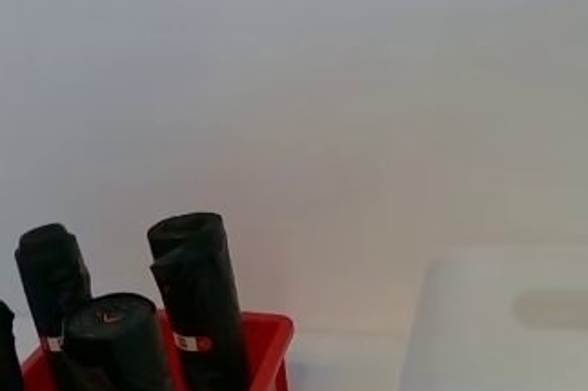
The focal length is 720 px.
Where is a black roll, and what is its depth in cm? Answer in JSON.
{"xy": [188, 244], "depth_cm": 42.5}
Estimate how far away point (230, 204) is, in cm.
59.5
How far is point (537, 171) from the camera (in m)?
0.52
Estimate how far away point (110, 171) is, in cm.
61.1
